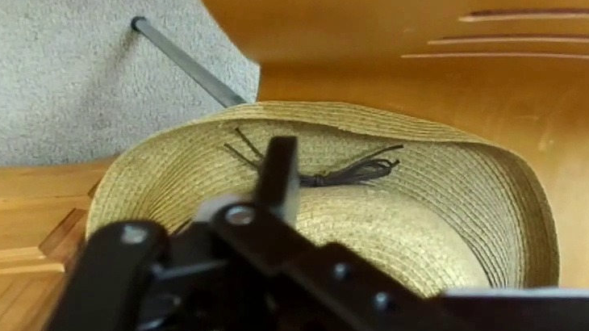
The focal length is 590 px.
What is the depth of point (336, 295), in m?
0.09
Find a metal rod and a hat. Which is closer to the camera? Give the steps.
Metal rod: pixel (208, 81), depth ~ 51.6 cm
Hat: pixel (445, 232), depth ~ 33.1 cm
Comparison: 33.1 < 51.6
Closer: hat
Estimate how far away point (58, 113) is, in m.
0.73
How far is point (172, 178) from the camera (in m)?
0.41
